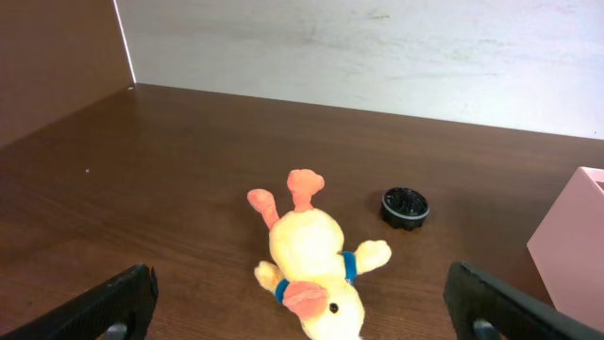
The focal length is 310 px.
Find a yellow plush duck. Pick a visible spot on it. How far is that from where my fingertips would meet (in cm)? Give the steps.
Where the fingertips would meet: at (300, 279), depth ≈ 9.5 cm
Yellow plush duck: at (309, 281), depth ≈ 22.7 cm
Ahead = object depth - fingertip depth = 22.7 - 9.5 = 13.2 cm
Right of the fingertips ≈ 0.5 cm
Down from the fingertips ≈ 4.9 cm
Distance = √(ahead² + right² + down²) = √(13.2² + 0.5² + 4.9²) = 14.1 cm
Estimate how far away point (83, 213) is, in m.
0.35
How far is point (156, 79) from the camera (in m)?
0.69
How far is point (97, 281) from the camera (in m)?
0.28
